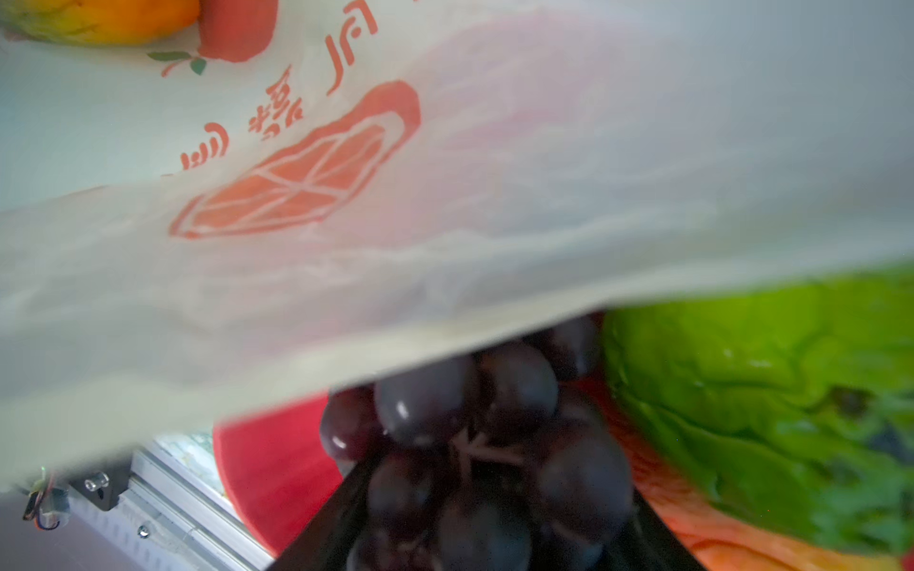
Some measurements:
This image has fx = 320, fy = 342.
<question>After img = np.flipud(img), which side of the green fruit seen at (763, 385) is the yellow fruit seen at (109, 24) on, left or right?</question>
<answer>left</answer>
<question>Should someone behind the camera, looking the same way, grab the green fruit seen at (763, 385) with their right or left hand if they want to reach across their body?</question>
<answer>left</answer>
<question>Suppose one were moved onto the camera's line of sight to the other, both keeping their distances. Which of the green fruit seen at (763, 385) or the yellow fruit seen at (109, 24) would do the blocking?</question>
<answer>the green fruit</answer>
